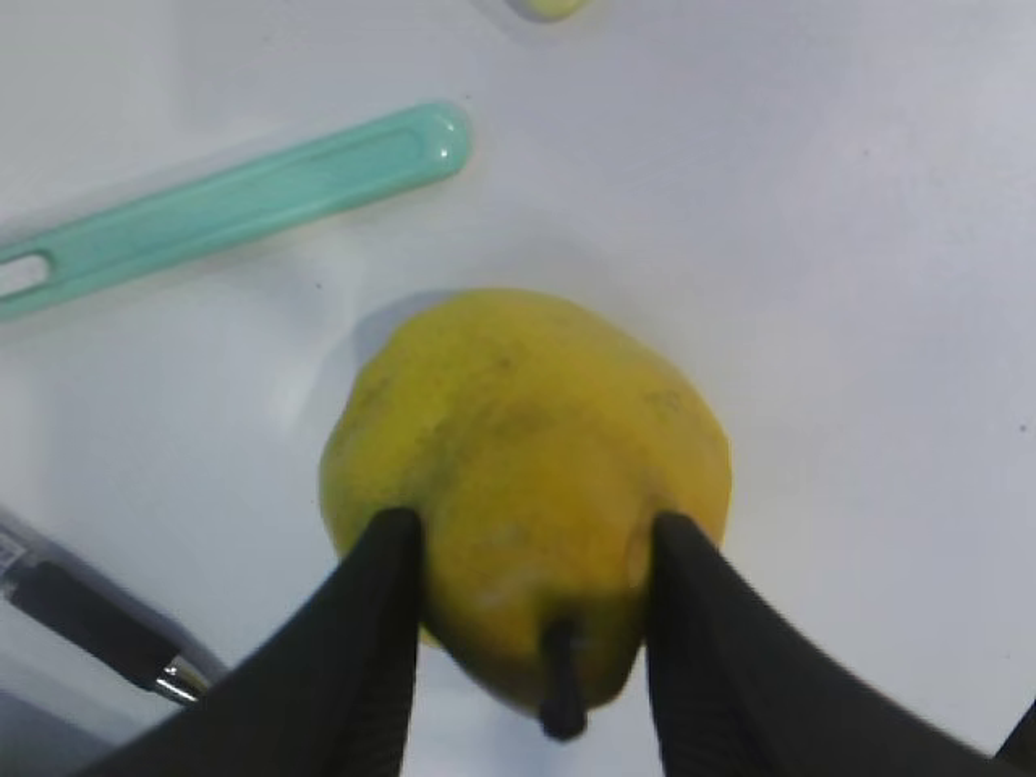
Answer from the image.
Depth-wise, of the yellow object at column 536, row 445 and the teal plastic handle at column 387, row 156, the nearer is the yellow object.
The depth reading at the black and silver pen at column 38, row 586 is 18.3 cm.
